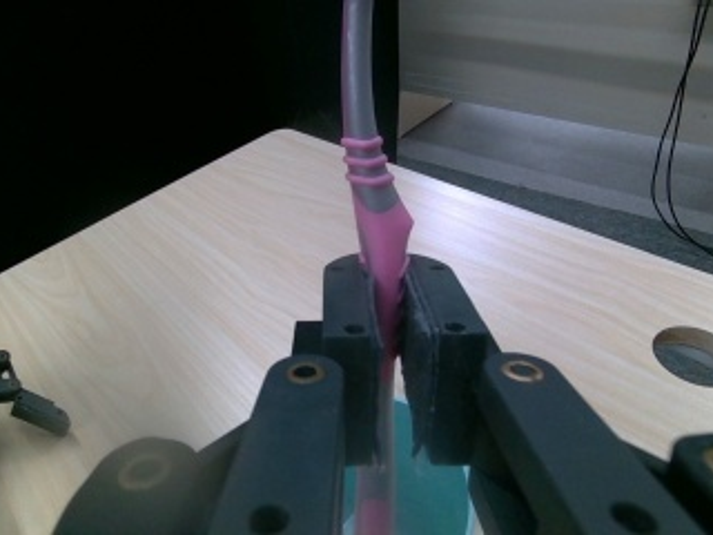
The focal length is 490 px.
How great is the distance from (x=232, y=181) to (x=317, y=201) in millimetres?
131

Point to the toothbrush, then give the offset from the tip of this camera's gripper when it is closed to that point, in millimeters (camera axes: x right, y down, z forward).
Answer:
(373,210), offset (-2, -17, -18)

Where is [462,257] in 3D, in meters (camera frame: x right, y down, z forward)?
(0.093, -0.009, 0.430)

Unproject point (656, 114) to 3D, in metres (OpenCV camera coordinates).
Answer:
(0.807, -0.412, 1.324)

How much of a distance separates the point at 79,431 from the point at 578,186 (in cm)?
168.3

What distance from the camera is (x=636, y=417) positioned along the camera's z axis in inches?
11.71

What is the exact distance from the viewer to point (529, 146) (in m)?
1.89

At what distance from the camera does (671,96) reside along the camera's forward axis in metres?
1.27

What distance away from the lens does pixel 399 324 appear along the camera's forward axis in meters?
0.10

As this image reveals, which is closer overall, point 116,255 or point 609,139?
point 116,255

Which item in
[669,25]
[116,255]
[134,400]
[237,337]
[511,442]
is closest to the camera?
[511,442]

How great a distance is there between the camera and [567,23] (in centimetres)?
133.0

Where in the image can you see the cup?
[433, 491]

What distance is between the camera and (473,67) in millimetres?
1592

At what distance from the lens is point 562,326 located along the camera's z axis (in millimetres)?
357

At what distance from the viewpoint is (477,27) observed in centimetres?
150.0

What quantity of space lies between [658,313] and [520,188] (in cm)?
144.3

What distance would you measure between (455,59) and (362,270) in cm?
169.8

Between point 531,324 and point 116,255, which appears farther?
point 116,255
